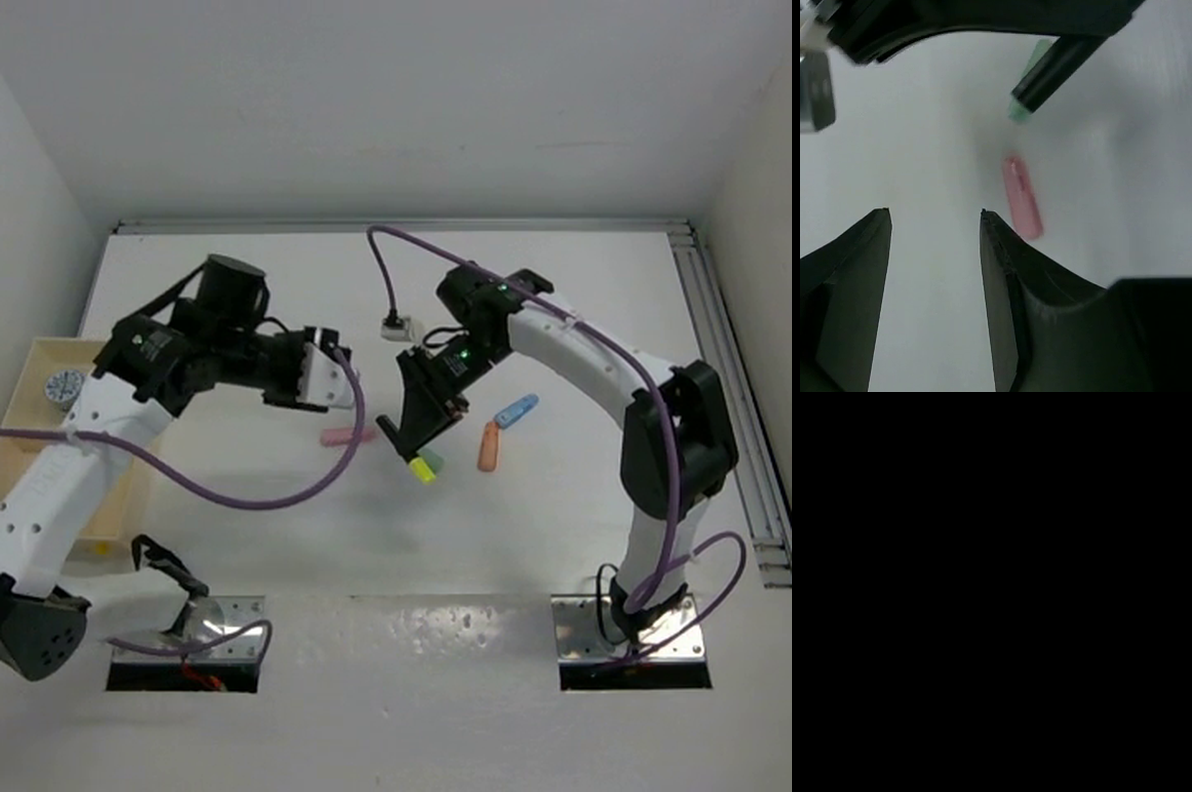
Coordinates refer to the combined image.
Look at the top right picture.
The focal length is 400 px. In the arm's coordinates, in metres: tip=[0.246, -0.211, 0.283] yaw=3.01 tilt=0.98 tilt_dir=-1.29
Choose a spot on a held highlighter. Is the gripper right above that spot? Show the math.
Held highlighter: at (1062, 69)
Going straight down, the gripper lands at: (1090, 185)
Offset right in the picture ≈ 0.031 m, ignoring height (the point only appears left of the landing spot because of the viewpoint)
Offset up in the picture ≈ 0.065 m
Picture right, in the arm's axes = (cos(yaw), sin(yaw)) = (cos(3.01), sin(3.01)) = (-0.991, 0.131)
Picture up, in the arm's axes = (-sin(yaw), cos(yaw)) = (-0.131, -0.991)
Move = offset right · picture right + offset up · picture up = 0.031 · (-0.991, 0.131) + 0.065 · (-0.131, -0.991) = (-0.039, -0.060) m
New position = tip + move = (0.246, -0.211) + (-0.039, -0.060) = (0.207, -0.271) m
Distance to move = √((-0.039)² + (-0.060)²) = 0.072 m
Lined up (within 0.02 m)? 0.072 ≥ 0.02, so no
